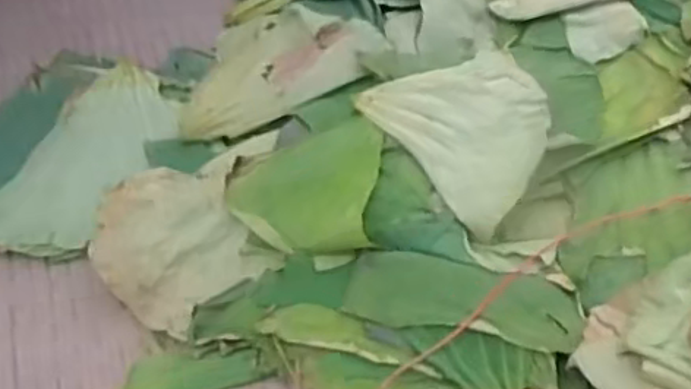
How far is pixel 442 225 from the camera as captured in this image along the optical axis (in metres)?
1.018

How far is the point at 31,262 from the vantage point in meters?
1.177

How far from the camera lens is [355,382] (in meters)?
0.953

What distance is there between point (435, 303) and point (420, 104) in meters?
0.272

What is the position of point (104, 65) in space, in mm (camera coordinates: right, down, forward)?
(-371, -206, 1377)

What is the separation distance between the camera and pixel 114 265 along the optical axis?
1102 millimetres

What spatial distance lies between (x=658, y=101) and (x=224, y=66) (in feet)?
2.119

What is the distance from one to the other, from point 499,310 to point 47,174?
2.265ft

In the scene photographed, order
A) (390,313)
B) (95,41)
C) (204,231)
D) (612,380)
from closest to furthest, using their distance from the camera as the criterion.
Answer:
(612,380) → (390,313) → (204,231) → (95,41)

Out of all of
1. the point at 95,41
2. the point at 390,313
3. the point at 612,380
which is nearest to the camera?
the point at 612,380

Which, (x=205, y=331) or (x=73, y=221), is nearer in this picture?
(x=205, y=331)

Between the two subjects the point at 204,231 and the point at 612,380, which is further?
the point at 204,231

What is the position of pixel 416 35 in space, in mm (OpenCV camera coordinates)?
(103, -229, 1195)

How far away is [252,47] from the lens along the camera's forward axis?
1.307 metres

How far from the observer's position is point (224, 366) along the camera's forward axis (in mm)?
1021

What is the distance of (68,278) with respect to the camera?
3.786ft

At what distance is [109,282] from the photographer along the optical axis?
108.9 centimetres

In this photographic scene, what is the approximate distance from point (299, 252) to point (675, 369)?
457 mm

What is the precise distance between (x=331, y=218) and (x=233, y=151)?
0.198 metres

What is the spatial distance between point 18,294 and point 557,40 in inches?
31.48

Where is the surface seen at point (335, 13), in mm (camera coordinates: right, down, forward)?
(-12, -268, 1244)

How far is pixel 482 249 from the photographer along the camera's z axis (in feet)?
3.305
